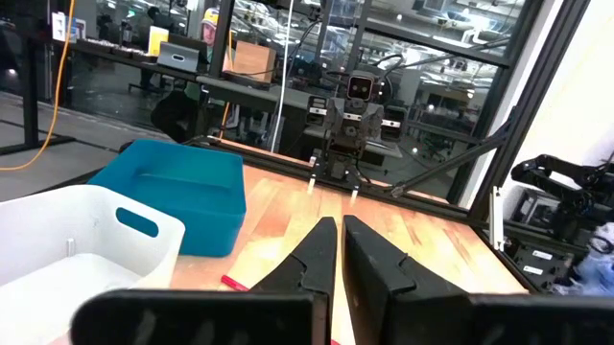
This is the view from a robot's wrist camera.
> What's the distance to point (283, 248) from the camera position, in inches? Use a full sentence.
In this image, the depth of point (283, 248) is roughly 18.1 in.
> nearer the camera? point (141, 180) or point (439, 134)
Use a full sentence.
Point (141, 180) and point (439, 134) differ in depth, and the closer of them is point (141, 180).
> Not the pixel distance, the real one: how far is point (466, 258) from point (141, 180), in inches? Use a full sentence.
The actual distance between point (466, 258) and point (141, 180) is close to 24.2 in.
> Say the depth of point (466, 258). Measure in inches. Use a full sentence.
The distance between the lens and point (466, 258) is 23.1 in.
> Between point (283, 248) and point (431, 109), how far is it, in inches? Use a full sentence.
Point (431, 109) and point (283, 248) sit about 135.3 in from each other.
